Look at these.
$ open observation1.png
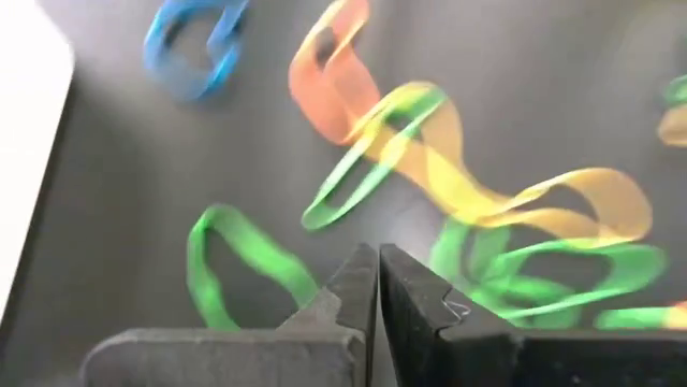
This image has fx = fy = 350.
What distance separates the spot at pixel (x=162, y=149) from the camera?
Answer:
about 0.166 metres
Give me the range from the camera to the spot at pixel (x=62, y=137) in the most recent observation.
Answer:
about 0.166 metres
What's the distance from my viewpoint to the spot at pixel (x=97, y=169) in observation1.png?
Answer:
about 0.162 metres
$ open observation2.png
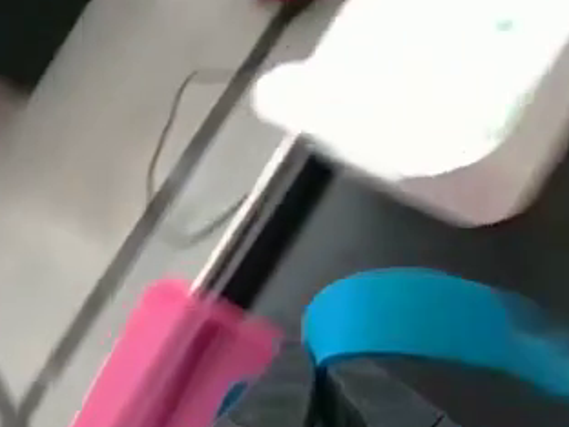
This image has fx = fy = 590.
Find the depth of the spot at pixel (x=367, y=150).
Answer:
about 0.284 metres
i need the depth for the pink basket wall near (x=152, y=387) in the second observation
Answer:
about 0.345 metres
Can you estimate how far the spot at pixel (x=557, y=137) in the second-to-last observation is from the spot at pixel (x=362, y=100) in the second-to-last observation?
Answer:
about 0.101 metres
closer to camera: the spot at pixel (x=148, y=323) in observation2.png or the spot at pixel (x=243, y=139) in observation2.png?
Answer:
the spot at pixel (x=148, y=323) in observation2.png
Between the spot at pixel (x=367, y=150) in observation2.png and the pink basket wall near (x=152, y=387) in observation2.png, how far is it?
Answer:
about 0.189 metres
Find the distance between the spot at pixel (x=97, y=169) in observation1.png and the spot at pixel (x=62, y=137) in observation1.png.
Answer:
about 0.026 metres
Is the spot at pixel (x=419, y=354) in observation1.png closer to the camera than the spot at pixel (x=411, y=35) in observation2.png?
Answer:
yes
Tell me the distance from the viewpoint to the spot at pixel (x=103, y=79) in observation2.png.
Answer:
about 2.190 metres
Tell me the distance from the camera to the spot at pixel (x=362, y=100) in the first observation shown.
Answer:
about 0.175 metres
